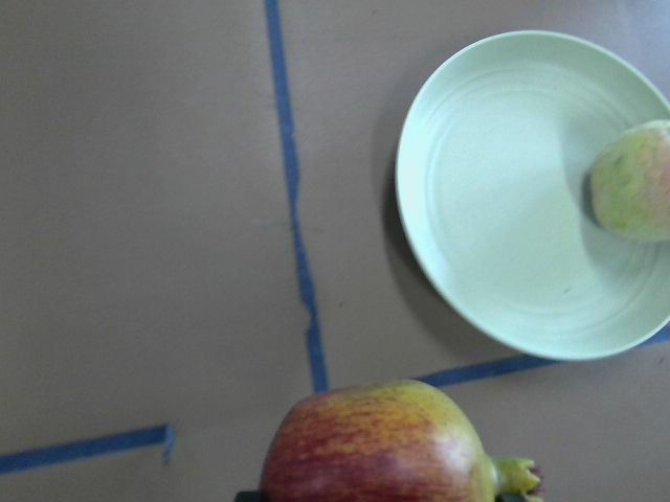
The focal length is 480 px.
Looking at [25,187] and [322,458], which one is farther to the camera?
[25,187]

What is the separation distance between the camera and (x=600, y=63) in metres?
0.357

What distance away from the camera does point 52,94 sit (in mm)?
311

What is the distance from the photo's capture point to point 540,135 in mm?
358

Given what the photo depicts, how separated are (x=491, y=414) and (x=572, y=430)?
0.059 meters

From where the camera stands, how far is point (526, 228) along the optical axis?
0.341 metres

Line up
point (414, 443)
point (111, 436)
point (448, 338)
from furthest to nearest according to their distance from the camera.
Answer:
point (448, 338) → point (111, 436) → point (414, 443)

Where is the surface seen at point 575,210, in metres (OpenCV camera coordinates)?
(0.173, -0.028, 0.350)

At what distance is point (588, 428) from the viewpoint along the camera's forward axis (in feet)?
1.069

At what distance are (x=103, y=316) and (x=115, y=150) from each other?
0.348 feet

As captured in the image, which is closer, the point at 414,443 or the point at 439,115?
the point at 414,443

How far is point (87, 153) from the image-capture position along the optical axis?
0.307m

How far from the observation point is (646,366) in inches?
13.48

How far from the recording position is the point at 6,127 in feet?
0.993

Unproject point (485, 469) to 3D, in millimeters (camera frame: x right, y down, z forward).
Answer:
(45, 66, 145)

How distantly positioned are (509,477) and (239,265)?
20.4 centimetres

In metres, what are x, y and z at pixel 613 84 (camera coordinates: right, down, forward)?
(0.208, -0.124, 0.361)

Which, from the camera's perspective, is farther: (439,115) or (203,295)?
(439,115)

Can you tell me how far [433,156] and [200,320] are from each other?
0.621 ft

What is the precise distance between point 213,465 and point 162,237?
0.141 metres

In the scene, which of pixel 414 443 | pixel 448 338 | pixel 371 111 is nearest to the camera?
pixel 414 443

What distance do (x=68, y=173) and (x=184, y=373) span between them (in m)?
0.145

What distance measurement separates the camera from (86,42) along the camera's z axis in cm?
32.2
